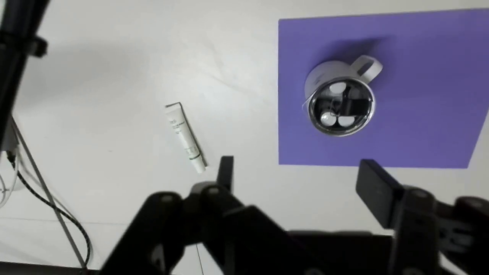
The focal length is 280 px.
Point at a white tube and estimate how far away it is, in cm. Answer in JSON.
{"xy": [174, 111], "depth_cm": 50.6}
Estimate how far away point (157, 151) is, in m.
0.56
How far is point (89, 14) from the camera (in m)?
0.45
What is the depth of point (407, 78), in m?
0.44
